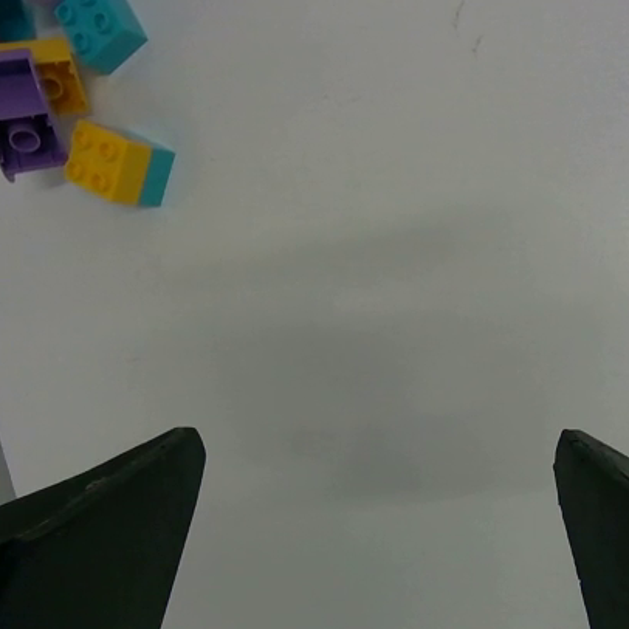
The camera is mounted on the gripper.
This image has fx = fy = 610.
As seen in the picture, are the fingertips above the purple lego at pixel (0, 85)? no
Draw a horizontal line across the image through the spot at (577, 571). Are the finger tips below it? no
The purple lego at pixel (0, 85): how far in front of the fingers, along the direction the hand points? approx. 19.6 centimetres
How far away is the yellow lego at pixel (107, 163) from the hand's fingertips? approx. 23.6 centimetres
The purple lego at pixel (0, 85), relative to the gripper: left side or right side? left
